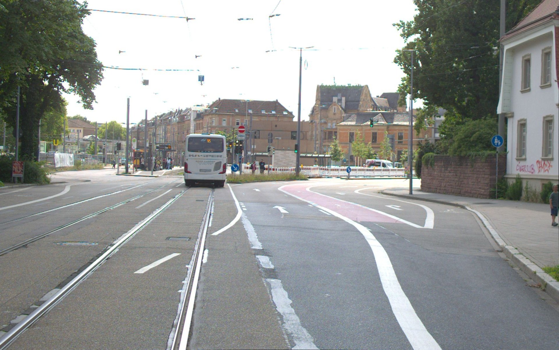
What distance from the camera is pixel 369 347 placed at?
8648mm

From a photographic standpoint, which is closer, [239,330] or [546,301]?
[239,330]

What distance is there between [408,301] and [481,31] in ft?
171

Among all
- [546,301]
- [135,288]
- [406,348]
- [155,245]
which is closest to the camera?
[406,348]

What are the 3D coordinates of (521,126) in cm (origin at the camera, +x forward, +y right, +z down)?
(4985, 1217, -224)

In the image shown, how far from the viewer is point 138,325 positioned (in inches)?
368

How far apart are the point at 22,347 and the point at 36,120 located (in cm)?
5393

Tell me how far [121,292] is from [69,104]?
162 ft

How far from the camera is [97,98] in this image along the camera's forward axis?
6097 cm

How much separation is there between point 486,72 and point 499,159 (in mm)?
13790

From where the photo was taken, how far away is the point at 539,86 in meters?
47.0

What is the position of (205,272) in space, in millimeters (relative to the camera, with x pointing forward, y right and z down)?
(13933, -1007, 1396)

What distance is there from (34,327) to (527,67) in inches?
1688

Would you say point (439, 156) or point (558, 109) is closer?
point (558, 109)

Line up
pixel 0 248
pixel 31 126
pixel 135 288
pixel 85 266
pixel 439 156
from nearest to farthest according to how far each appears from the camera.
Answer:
pixel 135 288 → pixel 85 266 → pixel 0 248 → pixel 31 126 → pixel 439 156

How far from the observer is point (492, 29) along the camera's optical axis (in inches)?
2412

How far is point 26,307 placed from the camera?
33.2 ft

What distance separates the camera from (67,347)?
8.09 m

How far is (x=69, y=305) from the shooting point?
1045 centimetres

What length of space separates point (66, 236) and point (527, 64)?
35.1 metres

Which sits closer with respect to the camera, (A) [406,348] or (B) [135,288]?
(A) [406,348]

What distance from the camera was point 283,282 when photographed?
1306cm

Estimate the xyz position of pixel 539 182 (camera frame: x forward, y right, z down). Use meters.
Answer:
(46.48, 12.18, 0.49)
